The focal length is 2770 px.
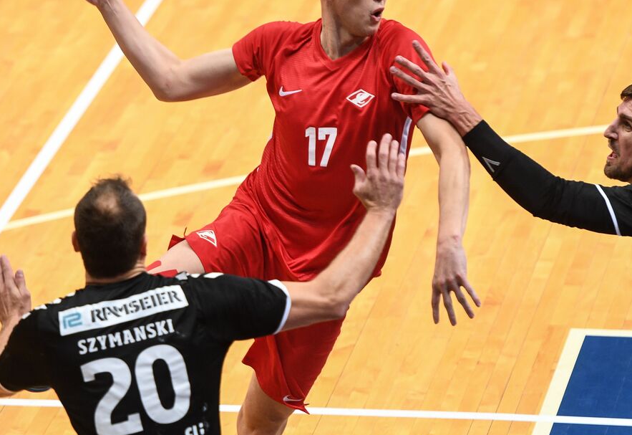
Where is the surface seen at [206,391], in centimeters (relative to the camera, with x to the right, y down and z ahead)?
(-38, 60, 954)

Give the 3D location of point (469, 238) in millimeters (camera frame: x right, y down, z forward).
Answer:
(1073, 145, 19291)

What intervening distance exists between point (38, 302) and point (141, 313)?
937 centimetres

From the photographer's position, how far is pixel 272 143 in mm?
13310

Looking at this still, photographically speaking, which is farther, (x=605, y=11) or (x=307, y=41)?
(x=605, y=11)

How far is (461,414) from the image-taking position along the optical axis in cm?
1618

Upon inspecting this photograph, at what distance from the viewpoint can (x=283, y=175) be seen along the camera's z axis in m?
12.8

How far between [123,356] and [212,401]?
461mm

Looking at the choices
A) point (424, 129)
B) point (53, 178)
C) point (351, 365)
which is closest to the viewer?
point (424, 129)

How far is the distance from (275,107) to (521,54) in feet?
34.2

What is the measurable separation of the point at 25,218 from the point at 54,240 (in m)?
0.54

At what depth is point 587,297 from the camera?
59.2ft

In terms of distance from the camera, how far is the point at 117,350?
365 inches

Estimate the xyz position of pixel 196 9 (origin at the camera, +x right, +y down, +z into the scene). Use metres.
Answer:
(-1.05, -1.82, 24.38)

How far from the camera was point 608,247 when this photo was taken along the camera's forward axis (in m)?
19.0

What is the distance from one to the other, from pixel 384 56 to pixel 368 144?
127 cm

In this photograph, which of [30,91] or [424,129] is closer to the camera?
[424,129]

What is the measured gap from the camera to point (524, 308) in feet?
58.8

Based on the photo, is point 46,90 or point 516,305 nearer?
point 516,305

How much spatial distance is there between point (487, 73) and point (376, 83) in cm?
1033

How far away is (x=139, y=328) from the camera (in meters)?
9.27

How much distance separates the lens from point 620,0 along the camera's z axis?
78.0 feet

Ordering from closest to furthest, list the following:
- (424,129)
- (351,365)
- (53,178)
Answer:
(424,129), (351,365), (53,178)
